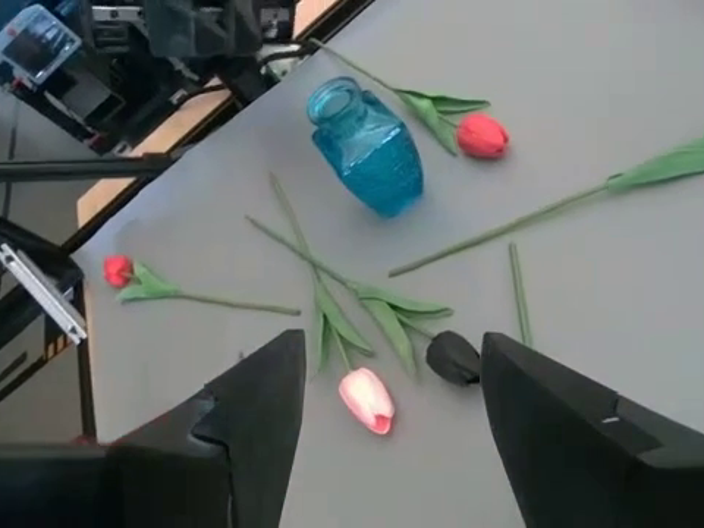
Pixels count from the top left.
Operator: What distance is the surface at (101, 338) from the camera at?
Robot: 584 millimetres.
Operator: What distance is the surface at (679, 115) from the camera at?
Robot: 357 millimetres.
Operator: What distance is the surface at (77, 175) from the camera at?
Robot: 581 millimetres.
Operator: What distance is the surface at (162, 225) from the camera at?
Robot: 620 millimetres.
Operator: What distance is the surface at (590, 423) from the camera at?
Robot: 66 millimetres.
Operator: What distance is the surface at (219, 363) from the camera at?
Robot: 470 millimetres.
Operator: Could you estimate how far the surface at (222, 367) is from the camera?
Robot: 466 millimetres.
